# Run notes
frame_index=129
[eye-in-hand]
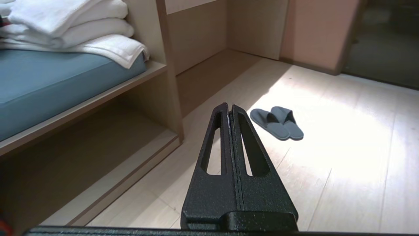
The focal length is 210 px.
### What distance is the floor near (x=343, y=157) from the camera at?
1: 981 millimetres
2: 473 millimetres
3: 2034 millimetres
1

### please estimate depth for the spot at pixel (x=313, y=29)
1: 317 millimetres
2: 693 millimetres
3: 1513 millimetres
3

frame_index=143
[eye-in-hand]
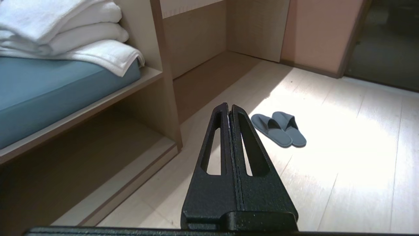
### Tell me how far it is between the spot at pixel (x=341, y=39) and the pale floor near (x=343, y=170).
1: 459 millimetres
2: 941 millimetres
2

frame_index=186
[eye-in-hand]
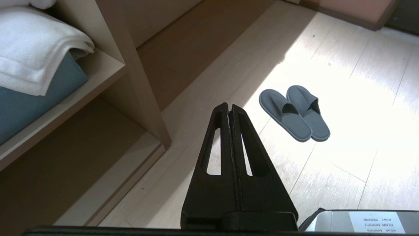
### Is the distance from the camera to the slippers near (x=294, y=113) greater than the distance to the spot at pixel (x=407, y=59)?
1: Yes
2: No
2

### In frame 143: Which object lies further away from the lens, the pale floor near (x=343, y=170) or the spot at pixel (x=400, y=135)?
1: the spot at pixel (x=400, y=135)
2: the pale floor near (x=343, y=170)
1

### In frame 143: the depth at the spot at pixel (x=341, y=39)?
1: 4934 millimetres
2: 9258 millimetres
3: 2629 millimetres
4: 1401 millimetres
4

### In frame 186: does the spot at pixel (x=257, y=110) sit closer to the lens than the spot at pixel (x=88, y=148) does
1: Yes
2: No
2

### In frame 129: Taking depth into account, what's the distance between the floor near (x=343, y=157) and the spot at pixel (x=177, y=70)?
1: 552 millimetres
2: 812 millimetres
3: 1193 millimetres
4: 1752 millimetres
3

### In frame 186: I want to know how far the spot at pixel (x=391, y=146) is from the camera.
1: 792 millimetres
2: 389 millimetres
1

